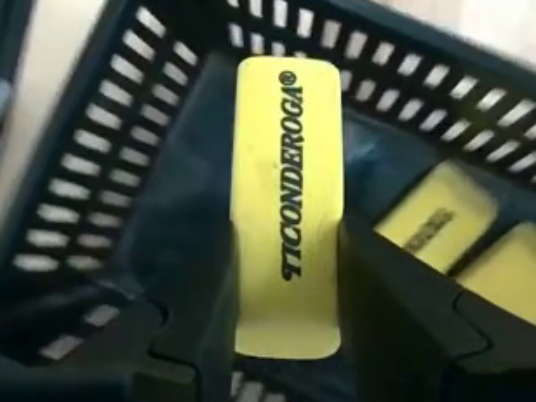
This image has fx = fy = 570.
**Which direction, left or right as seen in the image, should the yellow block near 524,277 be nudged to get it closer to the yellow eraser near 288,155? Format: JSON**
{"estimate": "left"}

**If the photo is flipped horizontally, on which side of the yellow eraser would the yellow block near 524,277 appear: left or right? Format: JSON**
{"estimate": "left"}

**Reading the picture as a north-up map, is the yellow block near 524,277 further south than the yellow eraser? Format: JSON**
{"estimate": "yes"}

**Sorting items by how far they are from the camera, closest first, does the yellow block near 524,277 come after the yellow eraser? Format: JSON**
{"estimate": "yes"}

